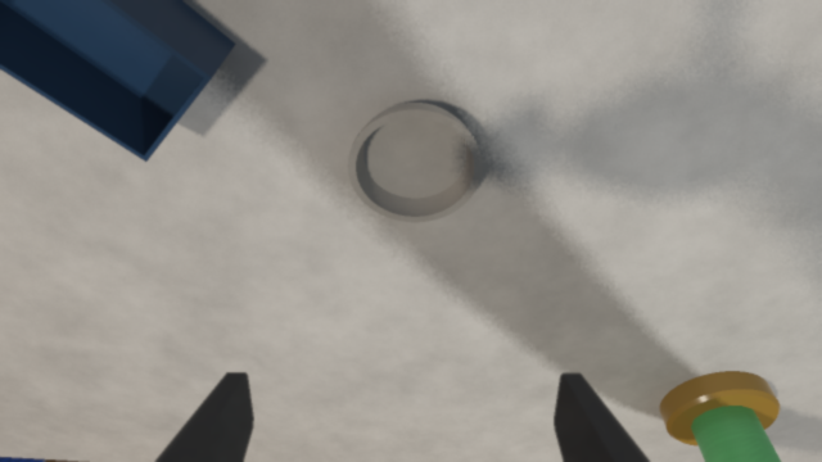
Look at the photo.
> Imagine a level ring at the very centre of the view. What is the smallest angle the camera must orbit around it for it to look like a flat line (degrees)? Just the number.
49
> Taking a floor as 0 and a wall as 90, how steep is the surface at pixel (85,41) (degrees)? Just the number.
0
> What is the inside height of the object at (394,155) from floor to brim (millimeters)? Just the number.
13
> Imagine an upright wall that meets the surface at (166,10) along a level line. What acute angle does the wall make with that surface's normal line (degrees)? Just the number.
90
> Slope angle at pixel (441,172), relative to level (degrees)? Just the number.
0
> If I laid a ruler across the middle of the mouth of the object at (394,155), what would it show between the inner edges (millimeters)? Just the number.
64
